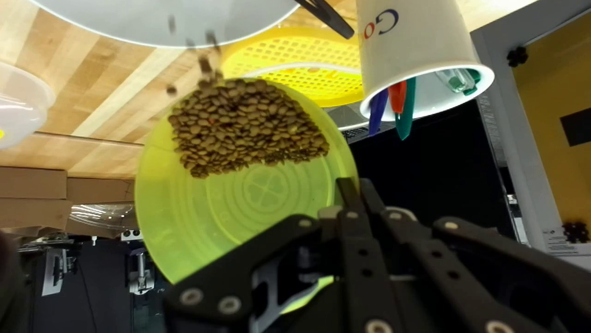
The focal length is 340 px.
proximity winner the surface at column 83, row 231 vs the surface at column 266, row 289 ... surface at column 266, row 289
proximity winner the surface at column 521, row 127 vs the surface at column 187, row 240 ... surface at column 187, row 240
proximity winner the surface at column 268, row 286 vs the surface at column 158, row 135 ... surface at column 268, row 286
